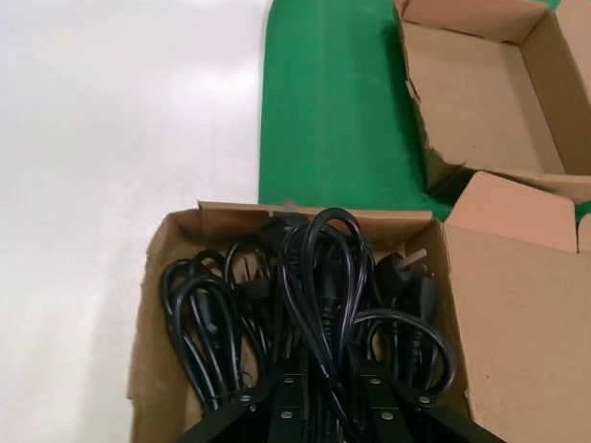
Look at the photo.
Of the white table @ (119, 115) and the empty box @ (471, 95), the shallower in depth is the white table.
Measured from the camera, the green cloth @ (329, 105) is 0.384 meters away.
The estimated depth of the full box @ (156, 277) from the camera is 0.261 meters.
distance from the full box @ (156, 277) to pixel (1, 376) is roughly 0.114 meters
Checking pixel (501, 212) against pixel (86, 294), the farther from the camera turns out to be pixel (501, 212).
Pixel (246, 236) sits 0.290 meters from the camera.
